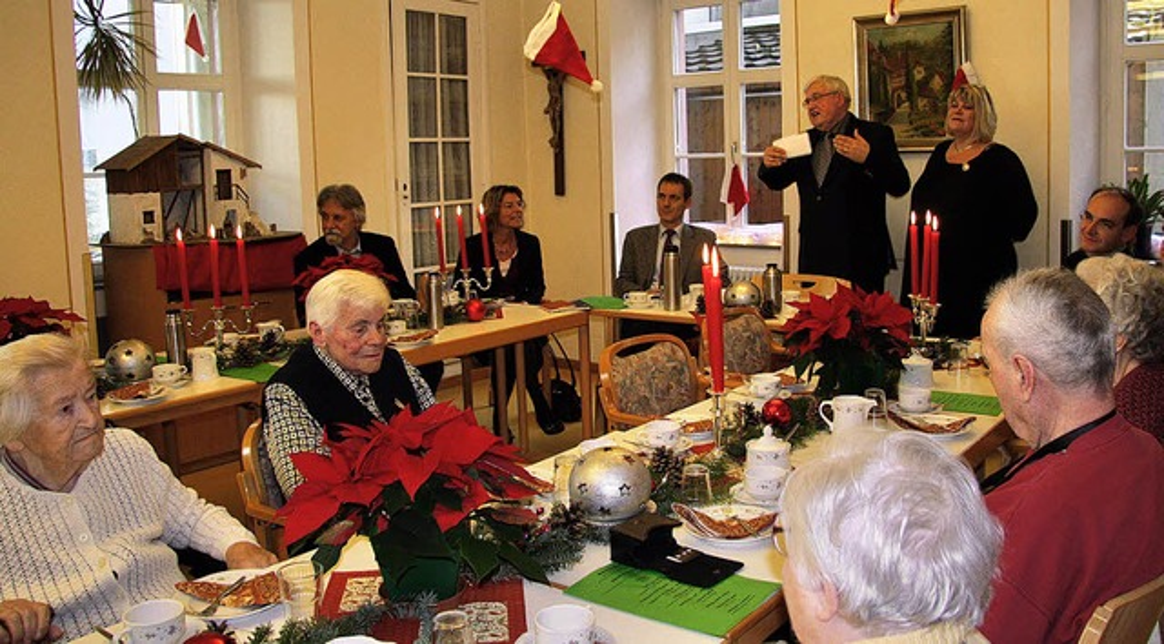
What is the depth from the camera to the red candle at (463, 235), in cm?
574.6
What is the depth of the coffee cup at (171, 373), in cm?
427.0
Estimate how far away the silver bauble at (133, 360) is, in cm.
427.0
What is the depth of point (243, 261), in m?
4.73
